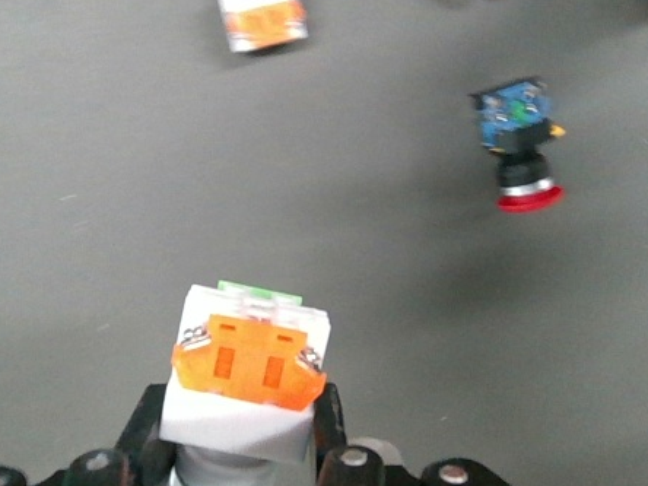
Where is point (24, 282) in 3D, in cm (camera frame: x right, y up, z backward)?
(-18.8, -2.5, -33.9)

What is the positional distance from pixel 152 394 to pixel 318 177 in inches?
8.75

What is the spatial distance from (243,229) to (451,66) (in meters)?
0.162

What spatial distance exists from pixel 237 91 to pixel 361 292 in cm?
15.2

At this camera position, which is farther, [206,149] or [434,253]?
[434,253]

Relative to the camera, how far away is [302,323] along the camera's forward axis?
0.485ft

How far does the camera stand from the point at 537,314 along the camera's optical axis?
406 millimetres

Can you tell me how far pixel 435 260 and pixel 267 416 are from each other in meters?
0.260

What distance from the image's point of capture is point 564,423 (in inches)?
17.15

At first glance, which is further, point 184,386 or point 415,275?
point 415,275

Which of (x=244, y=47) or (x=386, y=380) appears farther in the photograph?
(x=386, y=380)

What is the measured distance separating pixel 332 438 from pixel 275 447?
0.017 meters

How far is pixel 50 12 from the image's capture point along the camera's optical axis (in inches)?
11.78

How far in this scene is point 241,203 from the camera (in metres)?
0.349

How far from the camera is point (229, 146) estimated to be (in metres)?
0.338

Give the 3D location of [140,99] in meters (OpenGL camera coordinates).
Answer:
(-0.107, 0.084, -0.321)

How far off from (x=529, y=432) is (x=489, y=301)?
0.113 m

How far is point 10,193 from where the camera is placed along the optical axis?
0.323 m

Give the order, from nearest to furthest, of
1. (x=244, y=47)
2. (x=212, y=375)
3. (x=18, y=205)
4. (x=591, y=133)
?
1. (x=212, y=375)
2. (x=244, y=47)
3. (x=18, y=205)
4. (x=591, y=133)

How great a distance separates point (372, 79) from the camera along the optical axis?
1.119 feet

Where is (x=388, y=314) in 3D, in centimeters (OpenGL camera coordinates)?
(4.3, -4.8, -38.7)

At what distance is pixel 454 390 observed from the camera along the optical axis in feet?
1.353

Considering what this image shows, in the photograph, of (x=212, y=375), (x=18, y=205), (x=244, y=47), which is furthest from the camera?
(x=18, y=205)
